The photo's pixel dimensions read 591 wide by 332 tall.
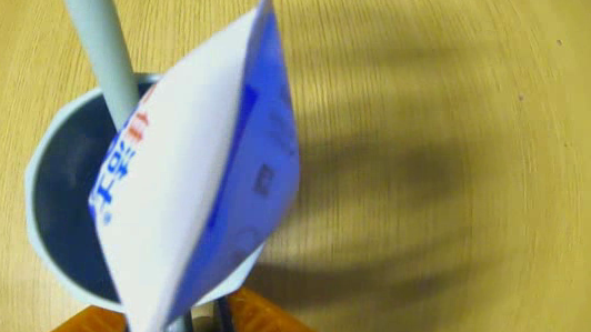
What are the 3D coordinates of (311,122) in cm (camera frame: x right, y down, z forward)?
(1.0, -2.8, 20.8)

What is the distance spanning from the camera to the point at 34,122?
187mm

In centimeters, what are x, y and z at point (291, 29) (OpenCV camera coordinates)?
(0.2, -10.0, 21.9)

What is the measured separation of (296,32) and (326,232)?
141mm

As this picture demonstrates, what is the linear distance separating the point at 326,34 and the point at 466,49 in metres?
0.110

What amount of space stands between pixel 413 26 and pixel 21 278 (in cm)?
33.1

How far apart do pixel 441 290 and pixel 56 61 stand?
31.2 cm

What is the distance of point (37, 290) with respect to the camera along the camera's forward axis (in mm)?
168

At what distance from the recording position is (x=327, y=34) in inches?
8.69

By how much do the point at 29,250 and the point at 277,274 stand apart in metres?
0.155

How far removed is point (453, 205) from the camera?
0.687 ft

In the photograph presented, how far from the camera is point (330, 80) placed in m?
0.215

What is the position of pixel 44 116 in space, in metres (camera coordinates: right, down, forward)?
(-0.163, -0.036, 0.189)

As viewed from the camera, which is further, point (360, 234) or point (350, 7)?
point (350, 7)

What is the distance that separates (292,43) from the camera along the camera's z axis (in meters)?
0.217

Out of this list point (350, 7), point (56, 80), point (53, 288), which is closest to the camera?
point (53, 288)

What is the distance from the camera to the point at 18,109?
18.7 cm

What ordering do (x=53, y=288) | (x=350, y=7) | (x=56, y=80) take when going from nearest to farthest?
(x=53, y=288)
(x=56, y=80)
(x=350, y=7)

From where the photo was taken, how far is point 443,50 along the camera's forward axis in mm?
229

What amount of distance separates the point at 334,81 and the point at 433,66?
0.076 m

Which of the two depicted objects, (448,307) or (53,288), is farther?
(448,307)

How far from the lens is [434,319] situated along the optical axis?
0.642 feet

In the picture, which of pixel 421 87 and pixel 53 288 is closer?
pixel 53 288
